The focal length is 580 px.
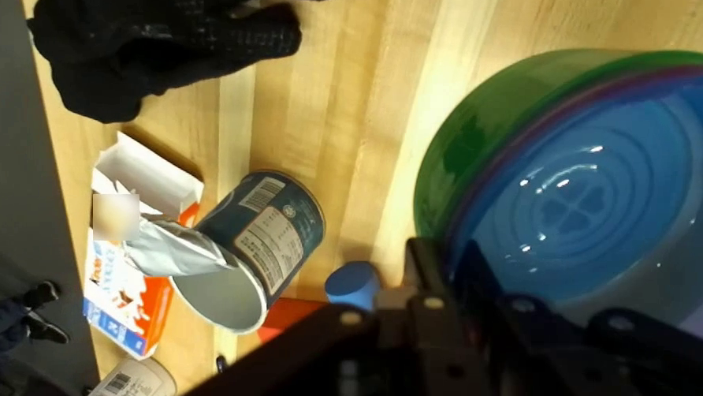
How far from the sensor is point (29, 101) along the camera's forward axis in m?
2.221

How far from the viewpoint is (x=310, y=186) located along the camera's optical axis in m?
0.410

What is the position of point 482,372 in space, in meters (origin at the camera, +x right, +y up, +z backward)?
(0.022, -0.029, -0.096)

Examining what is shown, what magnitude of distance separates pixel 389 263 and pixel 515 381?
0.302 meters

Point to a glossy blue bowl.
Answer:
(578, 192)

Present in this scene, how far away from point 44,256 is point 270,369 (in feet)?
10.278

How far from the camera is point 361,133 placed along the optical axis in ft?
1.200

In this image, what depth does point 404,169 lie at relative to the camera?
36.6 cm

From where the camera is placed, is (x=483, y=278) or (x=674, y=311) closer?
(x=483, y=278)

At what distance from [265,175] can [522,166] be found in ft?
0.934

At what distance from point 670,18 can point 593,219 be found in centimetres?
11.1

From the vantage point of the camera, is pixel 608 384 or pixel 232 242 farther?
pixel 232 242

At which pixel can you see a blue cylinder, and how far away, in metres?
(351,284), 0.407 metres

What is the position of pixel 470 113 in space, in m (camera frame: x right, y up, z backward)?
(0.037, 0.026, -0.180)

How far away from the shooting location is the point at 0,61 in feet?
7.119

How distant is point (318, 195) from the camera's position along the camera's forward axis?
411 millimetres

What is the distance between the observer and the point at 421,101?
335mm

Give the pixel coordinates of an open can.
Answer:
(275, 235)

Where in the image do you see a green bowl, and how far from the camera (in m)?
(492, 125), 0.161 m

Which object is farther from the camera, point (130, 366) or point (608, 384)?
point (130, 366)

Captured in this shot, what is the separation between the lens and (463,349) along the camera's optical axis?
0.333 ft

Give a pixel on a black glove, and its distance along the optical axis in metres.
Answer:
(169, 18), 0.322 metres
